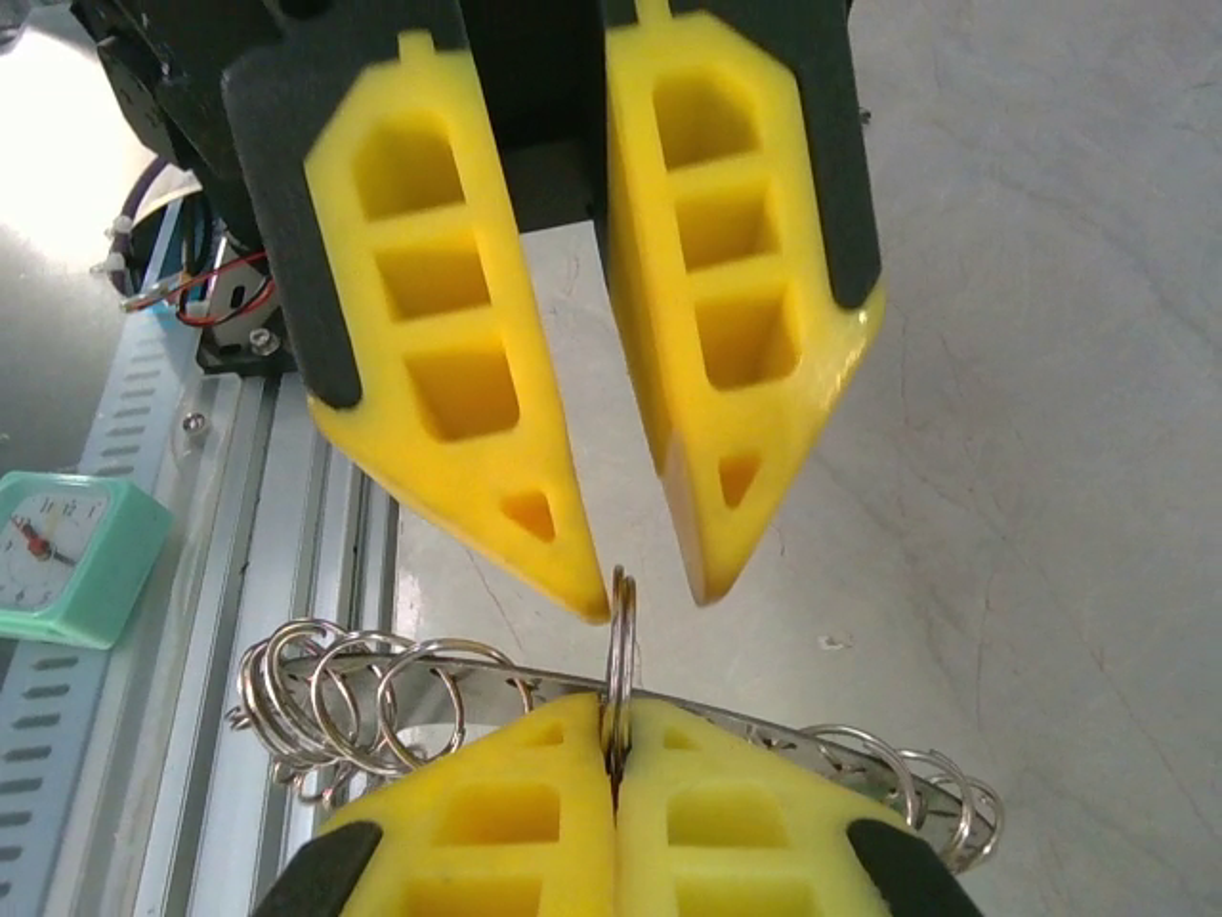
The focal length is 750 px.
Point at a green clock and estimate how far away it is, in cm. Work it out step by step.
Pixel: (83, 539)
Endpoints: (74, 643), (86, 478)
Span in the image = √((86 - 74)² + (643 - 478)²) = 165 px
Real span ≈ 6.4 cm
Distance from the camera = focal length × real span / span in the image = 750 × 6.4 / 165 = 29.1 cm
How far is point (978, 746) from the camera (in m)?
0.250
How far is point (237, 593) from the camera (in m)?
0.300
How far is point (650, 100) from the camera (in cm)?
8.0
